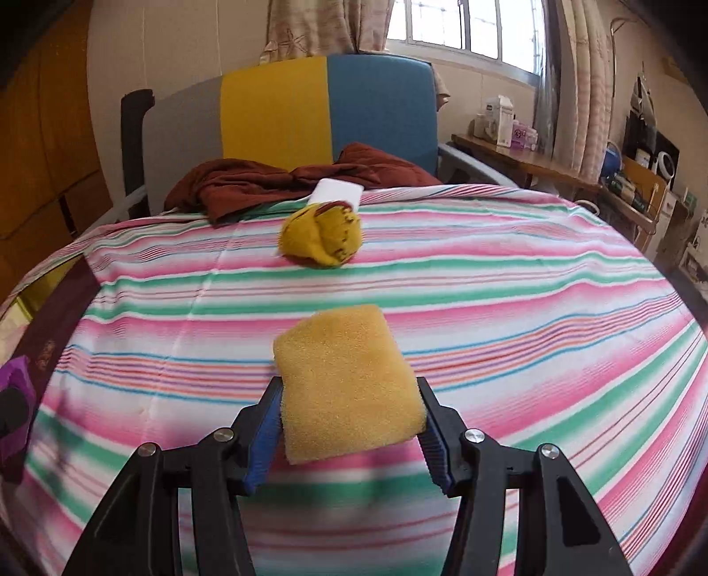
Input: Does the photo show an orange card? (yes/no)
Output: no
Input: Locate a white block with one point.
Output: column 339, row 193
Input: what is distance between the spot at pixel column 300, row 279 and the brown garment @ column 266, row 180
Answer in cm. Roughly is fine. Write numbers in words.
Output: twenty-one centimetres
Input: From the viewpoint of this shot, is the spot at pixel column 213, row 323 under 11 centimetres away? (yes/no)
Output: no
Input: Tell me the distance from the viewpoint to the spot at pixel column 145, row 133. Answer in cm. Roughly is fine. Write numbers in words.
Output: sixty-eight centimetres
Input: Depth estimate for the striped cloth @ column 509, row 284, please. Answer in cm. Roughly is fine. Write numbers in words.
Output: twenty-three centimetres
